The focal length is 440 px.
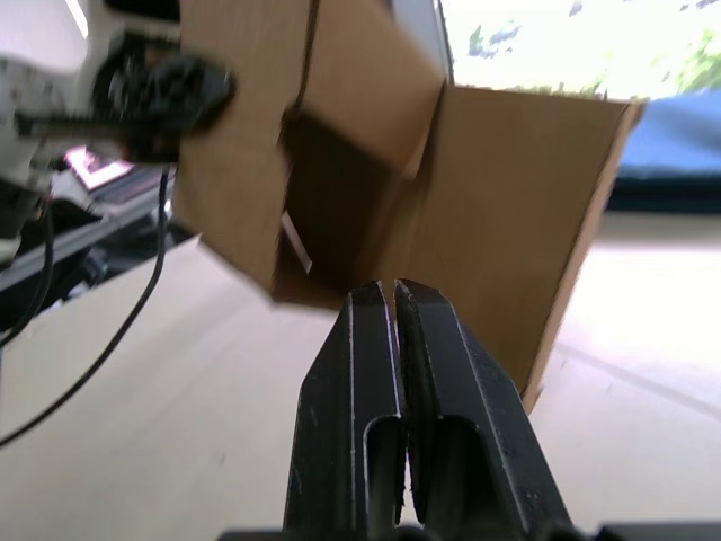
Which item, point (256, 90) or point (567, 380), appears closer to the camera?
point (256, 90)

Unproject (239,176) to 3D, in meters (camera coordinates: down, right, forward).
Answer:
(-0.033, -0.044, 0.160)

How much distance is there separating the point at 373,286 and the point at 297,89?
0.070m

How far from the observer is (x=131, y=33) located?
20.5cm

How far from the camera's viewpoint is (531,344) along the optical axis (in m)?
0.116

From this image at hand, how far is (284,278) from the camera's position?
167 millimetres

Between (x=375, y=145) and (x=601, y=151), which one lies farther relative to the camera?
(x=375, y=145)

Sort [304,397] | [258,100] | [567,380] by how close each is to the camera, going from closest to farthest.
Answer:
[304,397]
[258,100]
[567,380]

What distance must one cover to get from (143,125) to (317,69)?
0.105 meters

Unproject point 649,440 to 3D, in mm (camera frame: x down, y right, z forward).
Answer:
(97, 162, 250)

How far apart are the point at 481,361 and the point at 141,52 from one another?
21.0 centimetres

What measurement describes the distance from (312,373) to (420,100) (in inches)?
4.43

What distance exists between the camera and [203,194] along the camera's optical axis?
0.604 feet

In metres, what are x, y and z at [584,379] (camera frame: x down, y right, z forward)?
(0.076, 0.151, 0.302)

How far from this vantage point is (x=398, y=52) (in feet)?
0.463

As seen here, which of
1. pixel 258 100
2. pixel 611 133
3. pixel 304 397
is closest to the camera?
pixel 304 397

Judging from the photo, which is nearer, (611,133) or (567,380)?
(611,133)

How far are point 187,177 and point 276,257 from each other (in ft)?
0.247

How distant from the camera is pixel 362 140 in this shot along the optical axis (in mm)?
145

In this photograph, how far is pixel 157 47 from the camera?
0.204 metres

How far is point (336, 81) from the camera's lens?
0.436 feet

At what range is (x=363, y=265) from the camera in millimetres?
193
